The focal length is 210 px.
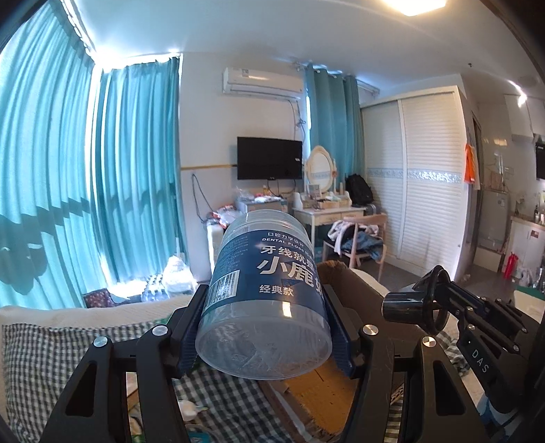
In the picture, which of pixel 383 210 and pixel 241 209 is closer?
pixel 241 209

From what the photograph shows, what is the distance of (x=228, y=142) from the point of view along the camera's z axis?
6.519 feet

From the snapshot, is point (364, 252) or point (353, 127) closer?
point (364, 252)

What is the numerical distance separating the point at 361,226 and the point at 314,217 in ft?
1.508

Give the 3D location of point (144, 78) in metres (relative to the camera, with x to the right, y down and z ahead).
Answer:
(-1.276, -1.504, 1.550)

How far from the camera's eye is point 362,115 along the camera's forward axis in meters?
2.495

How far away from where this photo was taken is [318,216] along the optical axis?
2.017 metres

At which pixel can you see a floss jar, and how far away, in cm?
[269, 291], 7.5 cm

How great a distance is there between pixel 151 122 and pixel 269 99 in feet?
4.080

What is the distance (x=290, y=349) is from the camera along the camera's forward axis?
7.3 cm

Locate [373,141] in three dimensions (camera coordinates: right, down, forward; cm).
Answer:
(130.9, -105.2, 242.7)

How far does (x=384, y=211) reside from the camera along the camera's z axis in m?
2.434

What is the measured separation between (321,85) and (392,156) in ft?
3.993

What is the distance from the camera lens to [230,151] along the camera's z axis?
2012 mm

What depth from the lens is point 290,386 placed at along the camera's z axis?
0.292 metres

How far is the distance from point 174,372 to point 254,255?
0.058m

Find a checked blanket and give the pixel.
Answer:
[39,350]

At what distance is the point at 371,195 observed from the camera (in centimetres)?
248.1

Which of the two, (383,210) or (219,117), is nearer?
(219,117)
